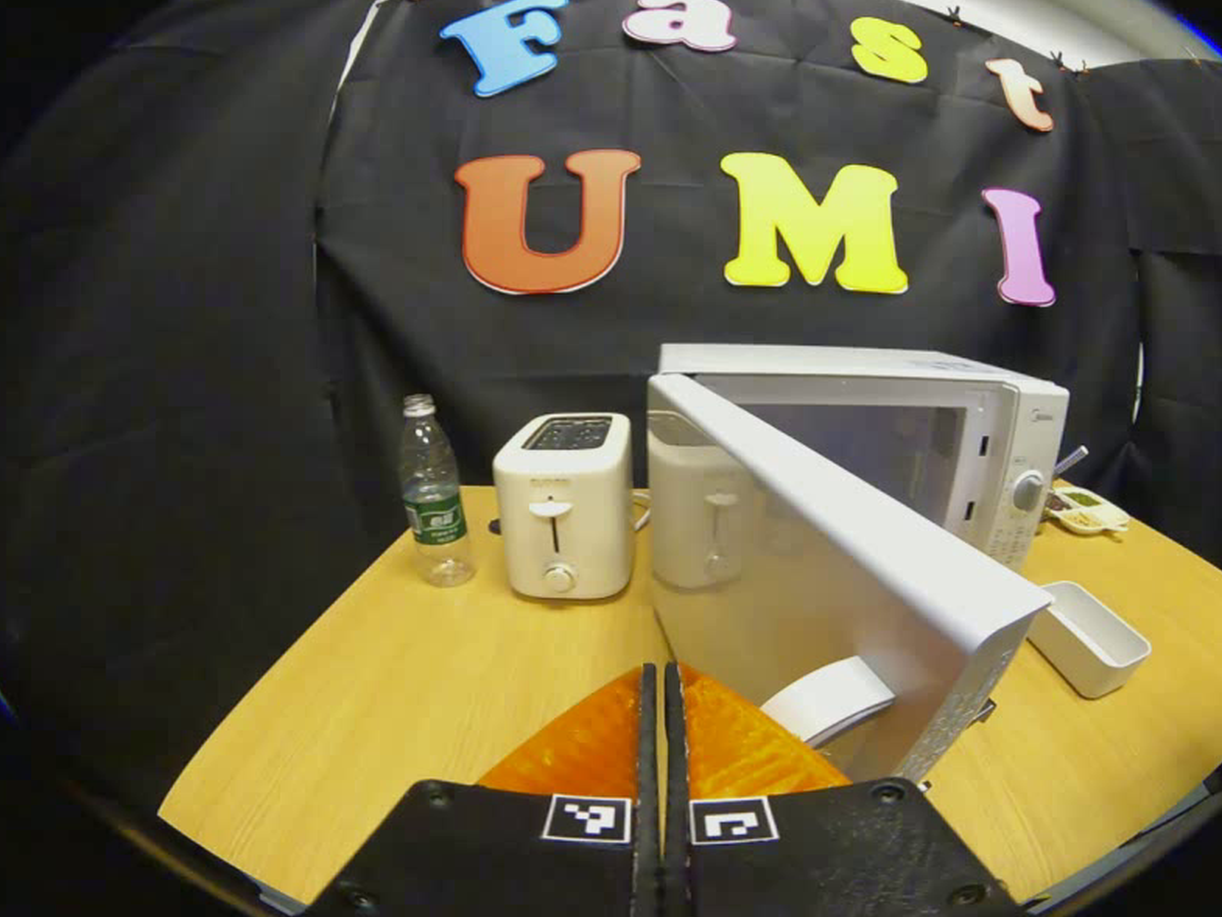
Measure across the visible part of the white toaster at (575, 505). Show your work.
Physical span: about 11.4 cm
Endpoints: (500, 509), (629, 503)
Span in pixels = sqrt((629 - 500)^2 + (509 - 503)^2) = 129 px
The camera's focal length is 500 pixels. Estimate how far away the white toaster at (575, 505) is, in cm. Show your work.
Depth = focal length * physical span / span in pixels = 500 * 11.4 / 129 = 44.2 cm
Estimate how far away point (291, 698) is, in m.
0.254
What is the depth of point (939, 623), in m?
0.095
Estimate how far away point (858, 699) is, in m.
0.110
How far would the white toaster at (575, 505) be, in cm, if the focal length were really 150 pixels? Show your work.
Depth = focal length * physical span / span in pixels = 150 * 11.4 / 129 = 13.3 cm
